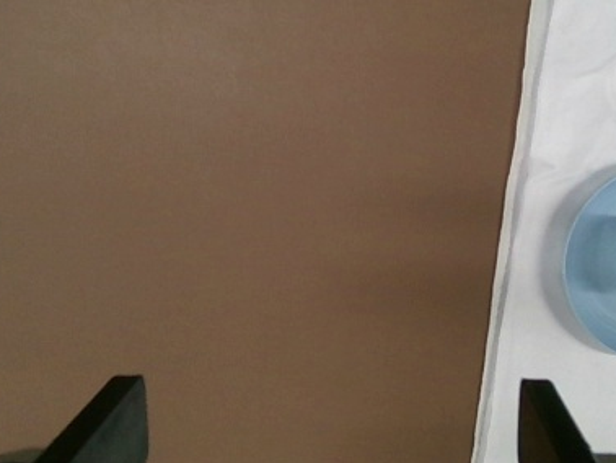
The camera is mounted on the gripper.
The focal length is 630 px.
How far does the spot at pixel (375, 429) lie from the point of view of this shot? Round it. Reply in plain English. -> In this image, the depth of the spot at pixel (375, 429) is roughly 66 centimetres.
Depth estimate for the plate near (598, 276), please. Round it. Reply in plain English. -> The plate near (598, 276) lies at roughly 60 centimetres from the camera.
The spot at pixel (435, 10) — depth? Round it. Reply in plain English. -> In this image, the depth of the spot at pixel (435, 10) is roughly 58 centimetres.
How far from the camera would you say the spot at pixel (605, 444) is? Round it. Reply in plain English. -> The camera depth at the spot at pixel (605, 444) is 64 centimetres.
